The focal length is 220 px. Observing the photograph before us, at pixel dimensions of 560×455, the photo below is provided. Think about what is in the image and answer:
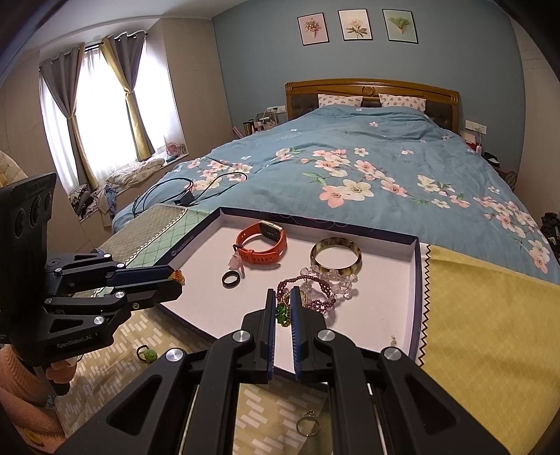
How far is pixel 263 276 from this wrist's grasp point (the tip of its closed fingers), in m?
0.122

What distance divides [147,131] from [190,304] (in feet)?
8.748

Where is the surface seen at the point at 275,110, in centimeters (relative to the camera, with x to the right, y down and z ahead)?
(-6.6, -156.7, 221.7)

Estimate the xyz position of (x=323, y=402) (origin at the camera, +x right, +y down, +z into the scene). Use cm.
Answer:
(3.3, 12.5, 13.2)

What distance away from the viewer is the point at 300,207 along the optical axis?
494mm

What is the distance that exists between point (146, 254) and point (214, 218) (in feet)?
0.456

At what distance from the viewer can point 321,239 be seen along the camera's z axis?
0.281m

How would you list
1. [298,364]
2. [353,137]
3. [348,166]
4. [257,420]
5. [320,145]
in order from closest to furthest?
1. [298,364]
2. [257,420]
3. [348,166]
4. [320,145]
5. [353,137]

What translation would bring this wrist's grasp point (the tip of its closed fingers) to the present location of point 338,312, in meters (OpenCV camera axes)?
(0.055, 0.032, 0.068)

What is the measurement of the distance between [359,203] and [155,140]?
105.00 inches

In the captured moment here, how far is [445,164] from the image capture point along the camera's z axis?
71.1 cm

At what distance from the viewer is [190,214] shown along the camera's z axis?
401 mm

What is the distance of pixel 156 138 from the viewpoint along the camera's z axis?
2.129 meters

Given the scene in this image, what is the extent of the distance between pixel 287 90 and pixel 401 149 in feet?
5.621

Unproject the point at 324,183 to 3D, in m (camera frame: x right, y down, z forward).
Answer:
(0.112, -0.151, 0.530)

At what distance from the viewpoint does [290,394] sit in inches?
5.58

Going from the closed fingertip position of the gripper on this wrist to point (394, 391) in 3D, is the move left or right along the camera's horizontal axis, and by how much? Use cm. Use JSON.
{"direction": "right", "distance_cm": 3.4}

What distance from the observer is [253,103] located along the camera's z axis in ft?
7.543

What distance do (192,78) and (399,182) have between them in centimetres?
259.0

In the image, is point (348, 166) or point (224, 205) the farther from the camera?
point (348, 166)

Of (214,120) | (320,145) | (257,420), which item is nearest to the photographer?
(257,420)

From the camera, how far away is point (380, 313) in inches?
7.35

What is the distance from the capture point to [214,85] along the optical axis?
2137 mm

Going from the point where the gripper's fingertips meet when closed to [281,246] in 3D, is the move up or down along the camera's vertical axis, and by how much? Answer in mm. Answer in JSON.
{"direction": "up", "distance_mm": 31}

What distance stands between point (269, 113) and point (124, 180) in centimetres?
180.5

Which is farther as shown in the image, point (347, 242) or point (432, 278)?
point (347, 242)

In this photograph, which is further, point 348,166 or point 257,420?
point 348,166
